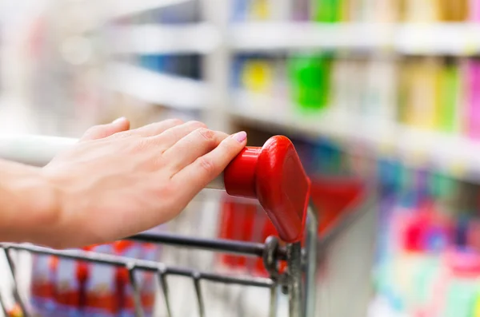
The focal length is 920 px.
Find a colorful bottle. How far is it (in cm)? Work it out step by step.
Location: (450, 97)
Edge pixels: (449, 132), (450, 58)
Apparent size = sqrt((450 - 449)**2 + (132 - 58)**2) = 74 px
Real size ~ 24.3 cm
Depth = focal length * real size / apparent size = 920 * 24.3 / 74 = 302.1 cm
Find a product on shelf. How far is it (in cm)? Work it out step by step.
Location: (310, 81)
Edge pixels: (310, 56), (311, 111)
Apparent size = sqrt((311 - 310)**2 + (111 - 56)**2) = 55 px
Real size ~ 22.5 cm
Depth = focal length * real size / apparent size = 920 * 22.5 / 55 = 376.4 cm
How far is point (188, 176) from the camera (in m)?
1.57
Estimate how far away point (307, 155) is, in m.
4.38
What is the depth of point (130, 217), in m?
1.52
